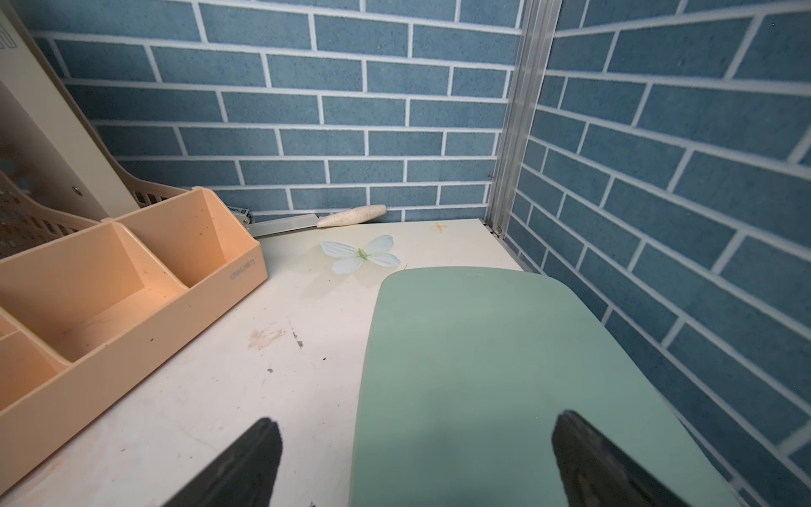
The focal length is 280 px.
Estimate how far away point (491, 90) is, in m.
0.434
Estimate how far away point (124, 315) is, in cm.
28.2
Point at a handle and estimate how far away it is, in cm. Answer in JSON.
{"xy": [356, 215], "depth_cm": 45.7}
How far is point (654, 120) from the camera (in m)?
0.271
